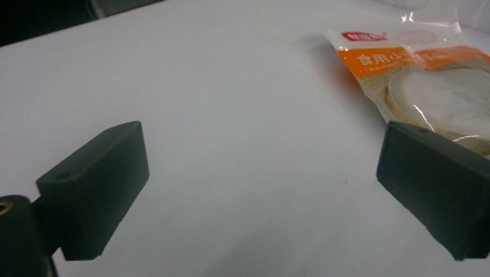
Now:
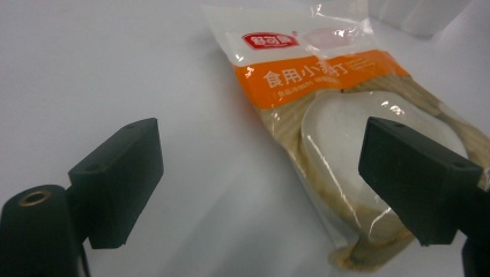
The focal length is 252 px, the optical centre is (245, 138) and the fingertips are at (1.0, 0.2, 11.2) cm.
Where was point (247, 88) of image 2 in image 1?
[346, 63]
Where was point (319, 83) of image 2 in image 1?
[405, 62]
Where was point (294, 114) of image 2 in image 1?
[382, 81]
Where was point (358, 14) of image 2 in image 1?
[448, 19]
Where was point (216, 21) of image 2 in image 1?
[320, 23]
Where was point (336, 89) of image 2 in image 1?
[421, 68]
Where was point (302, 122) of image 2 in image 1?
[389, 83]
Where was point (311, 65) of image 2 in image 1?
[398, 52]
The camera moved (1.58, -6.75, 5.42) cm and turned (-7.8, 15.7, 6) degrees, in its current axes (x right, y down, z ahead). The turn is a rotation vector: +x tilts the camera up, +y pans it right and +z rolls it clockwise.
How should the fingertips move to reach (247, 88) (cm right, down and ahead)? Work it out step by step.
Match in image 1: (346, 63)
Lens distortion: small
With the camera's turn undone = (346, 63) rotated by (7.8, -15.7, -6) degrees = (265, 23)
Parallax in y = 23 - 88 = -65 px
Pixels from centre = 23 - 138 = -115 px
Depth = (focal length · move down - pixels from centre · move ahead) / parallax = (252 · (-6.75) - (-115) · 5.42) / (-65) = (-1701 - (-623.3)) / (-65) = -1077.7 / (-65) = 16.6 cm
Right of the camera = (x - centre x) · depth / focal length = (247 - 245) · 16.6 / 252 = 0.1 cm
Down from the camera = (y - centre y) · depth / focal length = (88 - 138) · 16.6 / 252 = -3.3 cm
From the fingertips = (right, down, depth) - fingertips = (0.1, -3.3, 16.6) - (1.0, 0.2, 11.2) = (-0.9, -3.5, 5.4) cm
Between the fingers? no
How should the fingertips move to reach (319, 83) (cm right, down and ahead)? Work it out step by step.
Match in image 1: (405, 62)
Lens distortion: small
With the camera's turn undone = (405, 62) rotated by (7.8, -15.7, -6) degrees = (317, 22)
Parallax in y = 22 - 83 = -61 px
Pixels from centre = 22 - 138 = -116 px
Depth = (focal length · move down - pixels from centre · move ahead) / parallax = (252 · (-6.75) - (-116) · 5.42) / (-61) = (-1701 - (-628.72)) / (-61) = -1072.28 / (-61) = 17.6 cm
Right of the camera = (x - centre x) · depth / focal length = (319 - 245) · 17.6 / 252 = 5.2 cm
Down from the camera = (y - centre y) · depth / focal length = (83 - 138) · 17.6 / 252 = -3.8 cm
From the fingertips = (right, down, depth) - fingertips = (5.2, -3.8, 17.6) - (1.0, 0.2, 11.2) = (4.2, -4.0, 6.4) cm
Between the fingers? no
